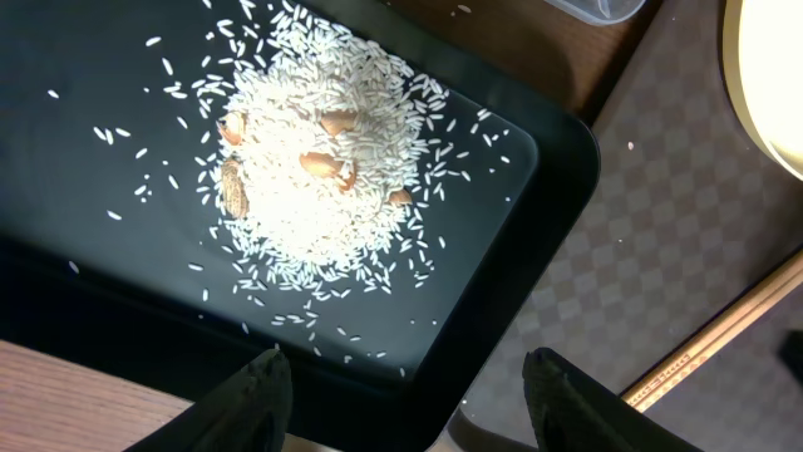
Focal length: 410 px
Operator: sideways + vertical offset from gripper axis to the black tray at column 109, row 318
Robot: 0.142 meters to the left, 0.053 meters down
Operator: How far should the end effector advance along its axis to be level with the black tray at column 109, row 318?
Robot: approximately 0.084 meters
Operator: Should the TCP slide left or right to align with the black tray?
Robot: left
